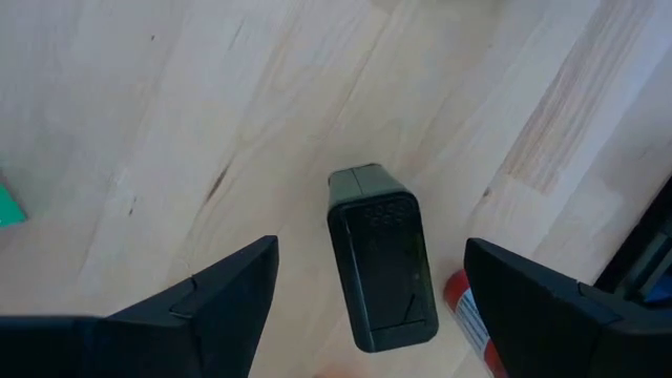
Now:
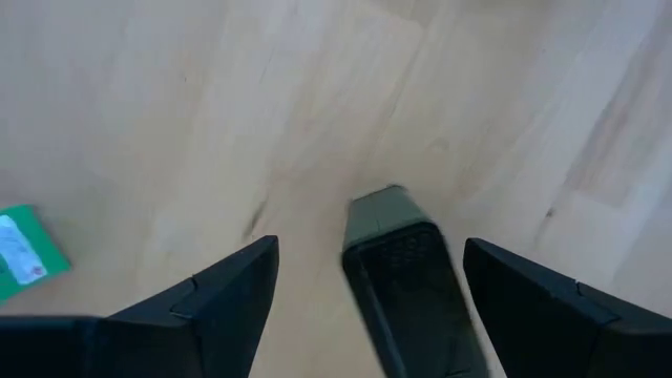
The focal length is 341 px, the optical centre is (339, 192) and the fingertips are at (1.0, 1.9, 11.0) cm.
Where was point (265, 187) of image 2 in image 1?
[229, 152]
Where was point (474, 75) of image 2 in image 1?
[429, 62]
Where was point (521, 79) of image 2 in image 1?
[470, 70]
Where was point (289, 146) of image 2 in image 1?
[255, 114]
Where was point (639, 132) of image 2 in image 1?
[566, 126]
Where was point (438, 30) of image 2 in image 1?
[400, 18]
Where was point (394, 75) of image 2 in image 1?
[357, 55]
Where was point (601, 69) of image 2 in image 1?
[538, 67]
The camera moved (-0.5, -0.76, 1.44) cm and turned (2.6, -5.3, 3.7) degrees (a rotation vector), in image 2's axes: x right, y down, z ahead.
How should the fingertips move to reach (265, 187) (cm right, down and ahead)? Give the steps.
In image 1: (229, 152)
Lens distortion: small
With the camera's turn undone = (229, 152) rotated by (-2.6, 5.3, -3.7) degrees = (261, 174)
Shift in y = 174 - 187 = -13 px
Pixels from centre = 174 - 192 = -18 px
Depth = (focal length * move down - pixels from centre * move ahead) / shift = (341 * (-0.76) - (-18) * 1.44) / (-13) = (-259.16 - (-25.92)) / (-13) = -233.24 / (-13) = 17.9 cm
Right of the camera = (x - centre x) * depth / focal length = (265 - 339) * 17.9 / 341 = -3.9 cm
Down from the camera = (y - centre y) * depth / focal length = (187 - 192) * 17.9 / 341 = -0.3 cm
Offset = (right, down, depth) - fingertips = (-3.9, -0.3, 17.9) - (1.0, 1.9, 11.0) = (-4.9, -2.2, 6.9) cm
If I closed now, would that point be between the fingertips? no
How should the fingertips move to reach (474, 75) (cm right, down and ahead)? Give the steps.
In image 1: (429, 62)
Lens distortion: small
With the camera's turn undone = (429, 62) rotated by (-2.6, 5.3, -3.7) degrees = (454, 70)
Shift in x = 454 - 474 = -20 px
Pixels from centre = 454 - 339 = 115 px
Depth = (focal length * move right - pixels from centre * move ahead) / shift = (341 * (-0.5) - 115 * 1.44) / (-20) = (-170.5 - 165.6) / (-20) = -336.1 / (-20) = 16.8 cm
Right of the camera = (x - centre x) * depth / focal length = (474 - 339) * 16.8 / 341 = 6.7 cm
Down from the camera = (y - centre y) * depth / focal length = (75 - 192) * 16.8 / 341 = -5.8 cm
Offset = (right, down, depth) - fingertips = (6.7, -5.8, 16.8) - (1.0, 1.9, 11.0) = (5.7, -7.7, 5.8) cm
If I closed now, would that point be between the fingertips? no
